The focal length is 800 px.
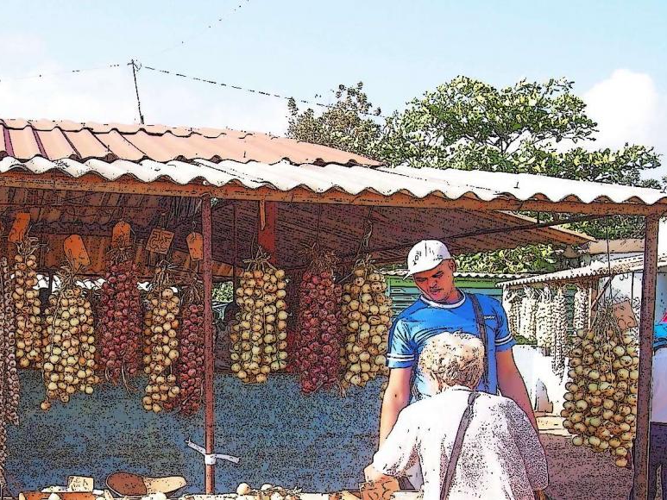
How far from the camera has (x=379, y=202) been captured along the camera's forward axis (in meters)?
4.08

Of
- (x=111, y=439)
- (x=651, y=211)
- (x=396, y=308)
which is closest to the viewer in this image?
(x=651, y=211)

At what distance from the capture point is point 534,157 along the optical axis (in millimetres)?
17207

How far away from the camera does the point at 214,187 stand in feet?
12.8

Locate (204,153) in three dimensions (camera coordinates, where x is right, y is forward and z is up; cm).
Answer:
(-87, 538, 65)

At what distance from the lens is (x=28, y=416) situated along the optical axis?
5365mm

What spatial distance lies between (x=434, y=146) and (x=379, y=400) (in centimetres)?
1361

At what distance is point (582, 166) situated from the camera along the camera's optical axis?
1703 centimetres

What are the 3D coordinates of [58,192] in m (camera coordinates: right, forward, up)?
(-2.11, 6.14, 0.44)

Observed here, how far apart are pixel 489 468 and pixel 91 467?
3.67 metres

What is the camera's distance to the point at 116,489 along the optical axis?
3657mm

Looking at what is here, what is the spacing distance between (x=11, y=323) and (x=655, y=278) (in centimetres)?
373

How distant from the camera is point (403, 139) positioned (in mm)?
19011

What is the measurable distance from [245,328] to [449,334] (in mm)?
2542

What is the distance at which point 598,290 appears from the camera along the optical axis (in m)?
12.3

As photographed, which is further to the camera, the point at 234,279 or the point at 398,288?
the point at 398,288

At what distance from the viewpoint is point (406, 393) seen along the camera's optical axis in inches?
143

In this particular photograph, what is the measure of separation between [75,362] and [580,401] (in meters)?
3.11

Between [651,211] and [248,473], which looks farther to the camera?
[248,473]

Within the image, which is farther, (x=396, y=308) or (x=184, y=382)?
(x=396, y=308)

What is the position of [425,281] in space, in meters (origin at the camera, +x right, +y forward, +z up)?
(0.43, 3.75, -0.15)

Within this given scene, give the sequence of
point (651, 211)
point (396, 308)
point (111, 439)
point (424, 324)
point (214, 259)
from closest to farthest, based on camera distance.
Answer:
1. point (424, 324)
2. point (651, 211)
3. point (111, 439)
4. point (214, 259)
5. point (396, 308)

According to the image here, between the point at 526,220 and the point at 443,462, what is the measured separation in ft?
10.8
